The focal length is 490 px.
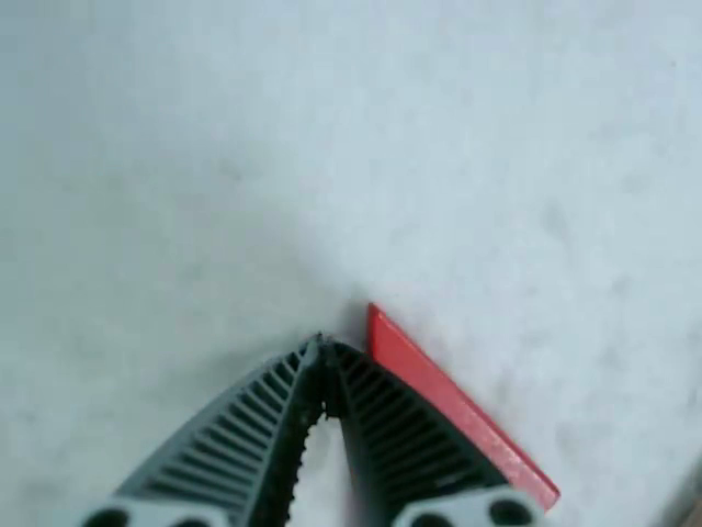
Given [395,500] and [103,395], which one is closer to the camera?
[395,500]

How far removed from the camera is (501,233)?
0.12 metres

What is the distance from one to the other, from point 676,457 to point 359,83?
0.13 metres

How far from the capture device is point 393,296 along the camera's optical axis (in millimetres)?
114

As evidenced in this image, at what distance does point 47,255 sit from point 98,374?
0.092ft

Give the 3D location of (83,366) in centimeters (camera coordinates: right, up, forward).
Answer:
(-5.9, -2.2, 10.9)

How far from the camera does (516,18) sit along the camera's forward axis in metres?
0.11

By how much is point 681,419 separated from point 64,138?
0.531 feet

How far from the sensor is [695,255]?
0.403ft

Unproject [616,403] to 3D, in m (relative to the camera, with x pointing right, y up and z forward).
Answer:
(0.068, -0.035, 0.126)

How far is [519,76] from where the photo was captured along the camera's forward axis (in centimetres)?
11.0

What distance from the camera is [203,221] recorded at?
10.7 cm

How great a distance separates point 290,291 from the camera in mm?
111

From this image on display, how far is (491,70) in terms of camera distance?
109mm

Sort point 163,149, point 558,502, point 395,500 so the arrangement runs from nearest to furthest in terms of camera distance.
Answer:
point 395,500 → point 163,149 → point 558,502

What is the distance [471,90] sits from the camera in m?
0.11

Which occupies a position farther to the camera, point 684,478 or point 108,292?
point 684,478

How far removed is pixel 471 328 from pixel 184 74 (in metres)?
0.08

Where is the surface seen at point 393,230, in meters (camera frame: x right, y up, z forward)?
(0.010, 0.008, 0.112)

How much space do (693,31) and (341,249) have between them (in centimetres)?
9.6

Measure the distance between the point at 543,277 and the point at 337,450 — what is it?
0.211 ft

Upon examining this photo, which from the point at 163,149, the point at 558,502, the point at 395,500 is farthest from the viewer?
the point at 558,502
